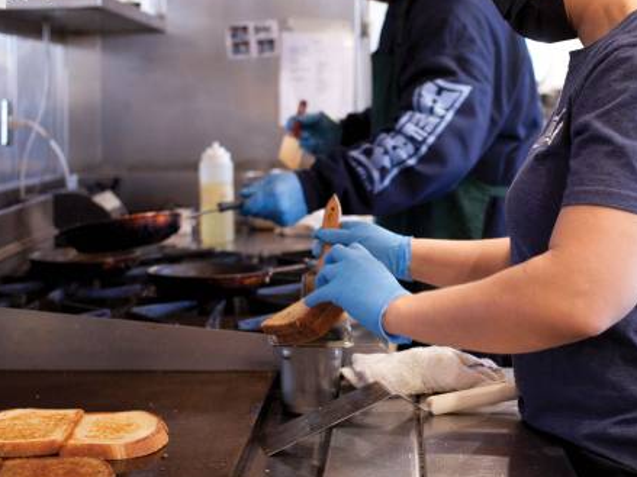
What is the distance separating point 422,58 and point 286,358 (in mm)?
1134

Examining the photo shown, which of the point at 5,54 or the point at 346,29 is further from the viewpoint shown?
the point at 346,29

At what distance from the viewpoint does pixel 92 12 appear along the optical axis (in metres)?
3.44

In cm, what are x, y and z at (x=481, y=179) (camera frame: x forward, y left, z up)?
(273, -39, 14)

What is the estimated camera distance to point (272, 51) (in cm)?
449

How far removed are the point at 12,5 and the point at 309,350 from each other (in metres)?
2.00

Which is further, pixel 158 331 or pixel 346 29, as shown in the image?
pixel 346 29

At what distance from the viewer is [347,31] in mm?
4490

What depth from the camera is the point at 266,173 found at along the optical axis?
433 cm

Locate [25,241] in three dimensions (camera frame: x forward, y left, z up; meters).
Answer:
(3.19, 0.79, -0.01)

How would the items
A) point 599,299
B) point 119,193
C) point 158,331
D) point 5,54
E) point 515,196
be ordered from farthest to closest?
point 119,193 → point 5,54 → point 158,331 → point 515,196 → point 599,299

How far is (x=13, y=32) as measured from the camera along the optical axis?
358 centimetres

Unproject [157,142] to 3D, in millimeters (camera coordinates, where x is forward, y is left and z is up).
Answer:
(4534, 629, 378)

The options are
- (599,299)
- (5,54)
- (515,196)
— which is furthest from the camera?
(5,54)

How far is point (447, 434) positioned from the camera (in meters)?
1.49

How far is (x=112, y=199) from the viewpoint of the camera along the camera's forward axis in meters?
3.83

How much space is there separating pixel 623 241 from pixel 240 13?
3495mm

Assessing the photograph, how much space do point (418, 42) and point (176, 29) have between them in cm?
207

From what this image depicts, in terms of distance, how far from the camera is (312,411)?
1.57 metres

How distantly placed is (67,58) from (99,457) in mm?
3157

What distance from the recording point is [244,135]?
453 cm

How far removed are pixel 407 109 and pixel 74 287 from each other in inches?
32.1

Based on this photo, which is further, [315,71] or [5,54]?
[315,71]
